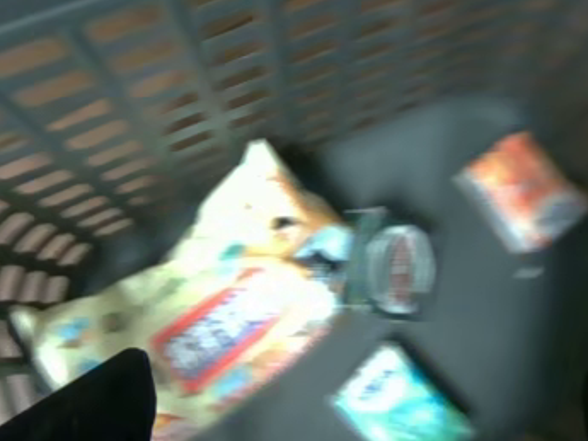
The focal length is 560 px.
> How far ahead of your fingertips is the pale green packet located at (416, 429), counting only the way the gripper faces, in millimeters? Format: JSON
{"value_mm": 167}
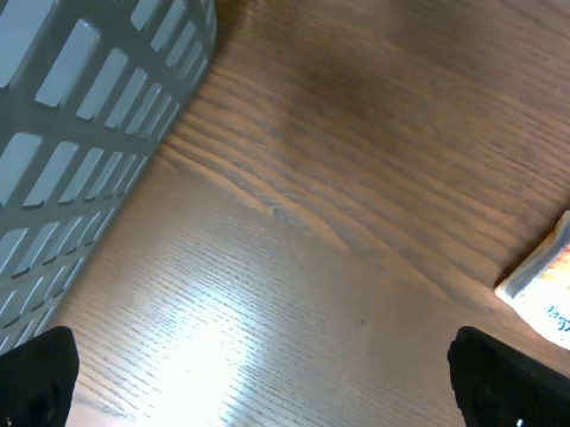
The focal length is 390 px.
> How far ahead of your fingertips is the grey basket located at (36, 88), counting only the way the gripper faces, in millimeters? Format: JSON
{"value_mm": 36}
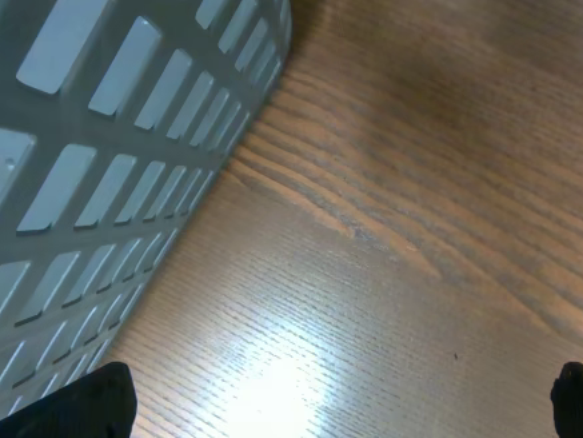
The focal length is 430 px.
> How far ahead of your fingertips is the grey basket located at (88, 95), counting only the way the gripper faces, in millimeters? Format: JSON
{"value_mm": 36}
